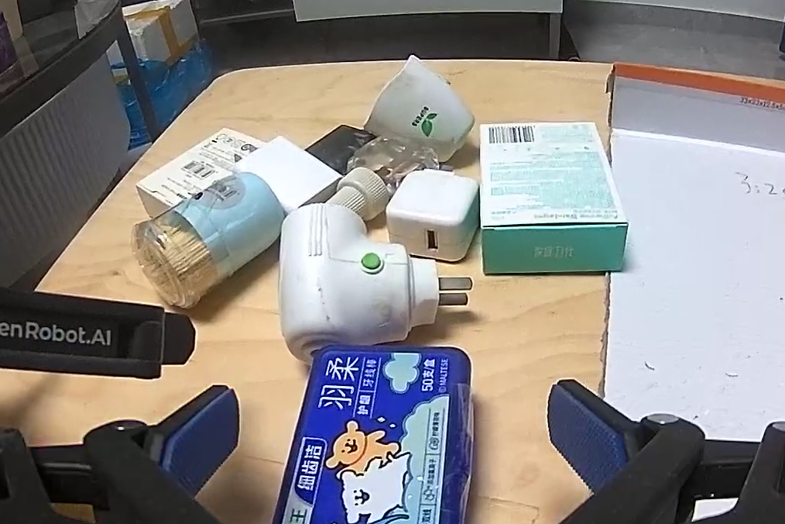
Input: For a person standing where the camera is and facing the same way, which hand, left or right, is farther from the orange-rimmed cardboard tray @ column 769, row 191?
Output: left
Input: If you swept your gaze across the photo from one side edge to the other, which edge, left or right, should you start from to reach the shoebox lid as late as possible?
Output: left
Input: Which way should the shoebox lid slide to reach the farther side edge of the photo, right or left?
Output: left
